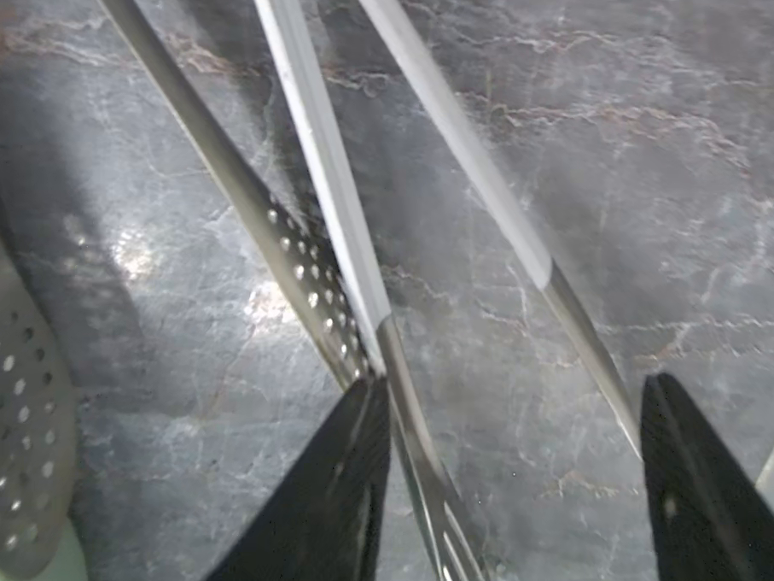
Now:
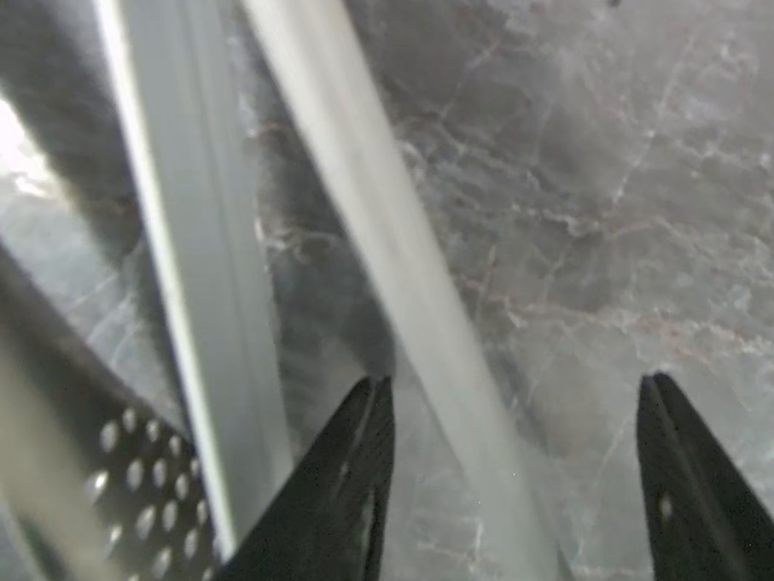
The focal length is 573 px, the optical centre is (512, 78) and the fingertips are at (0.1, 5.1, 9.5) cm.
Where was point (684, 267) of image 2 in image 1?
[618, 66]
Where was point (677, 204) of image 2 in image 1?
[601, 21]
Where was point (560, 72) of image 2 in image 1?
out of view
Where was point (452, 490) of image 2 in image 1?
[498, 265]
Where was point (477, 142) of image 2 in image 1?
out of view
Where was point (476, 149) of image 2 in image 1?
[464, 1]
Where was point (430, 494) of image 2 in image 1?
[482, 269]
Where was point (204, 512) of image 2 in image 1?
[342, 297]
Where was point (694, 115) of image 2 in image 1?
out of view
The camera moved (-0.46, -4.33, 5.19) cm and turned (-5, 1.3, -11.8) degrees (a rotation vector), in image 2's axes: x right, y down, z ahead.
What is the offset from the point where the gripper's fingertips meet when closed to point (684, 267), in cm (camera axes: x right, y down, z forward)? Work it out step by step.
In image 1: (618, 66)
Lens distortion: small
Without the rotation = (618, 66) rotated by (5, -1.3, 11.8) degrees = (610, 37)
Parallax in y = 37 - 267 = -230 px
Pixels from centre = 37 - 78 = -41 px
Depth = (focal length × move down - pixels from centre × move ahead) / parallax = (573 × (-4.33) - (-41) × 5.19) / (-230) = (-2481.09 - (-212.79)) / (-230) = -2268.3 / (-230) = 9.9 cm
Right of the camera ≈ 3.0 cm
Down from the camera ≈ 3.0 cm
Offset = (right, down, depth) - fingertips = (3.0, 3.0, 9.9) - (0.1, 5.1, 9.5) = (2.9, -2.1, 0.4) cm
Would closing now pinch that exact spot? maybe
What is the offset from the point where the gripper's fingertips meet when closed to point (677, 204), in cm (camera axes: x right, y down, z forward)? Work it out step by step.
In image 1: (601, 21)
Lens distortion: small
Without the rotation = (601, 21) rotated by (5, -1.3, 11.8) degrees = (604, -11)
Parallax in y = -11 - 204 = -215 px
Pixels from centre = -11 - 78 = -89 px
Depth = (focal length × move down - pixels from centre × move ahead) / parallax = (573 × (-4.33) - (-89) × 5.19) / (-215) = (-2481.09 - (-461.91)) / (-215) = -2019.18 / (-215) = 9.4 cm
Right of the camera ≈ 2.7 cm
Down from the camera ≈ 1.9 cm
Offset = (right, down, depth) - fingertips = (2.7, 1.9, 9.4) - (0.1, 5.1, 9.5) = (2.6, -3.2, -0.1) cm
Would closing now pinch that exact spot? no
